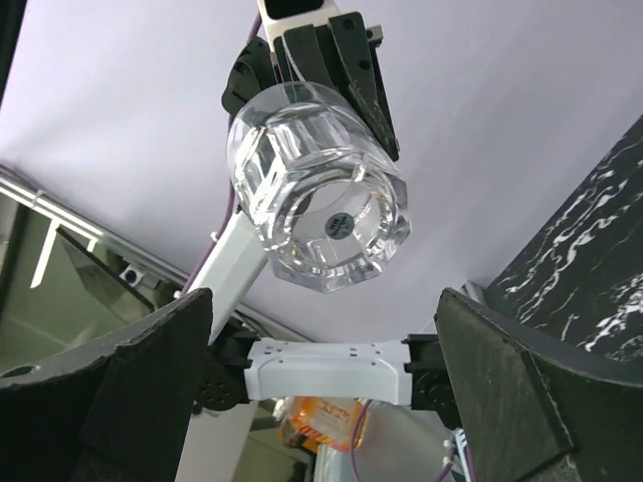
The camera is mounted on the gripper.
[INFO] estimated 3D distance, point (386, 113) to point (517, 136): 52.1 cm
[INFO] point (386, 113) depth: 22.8 cm
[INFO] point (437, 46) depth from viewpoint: 61.2 cm
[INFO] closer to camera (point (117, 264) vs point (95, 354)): point (95, 354)
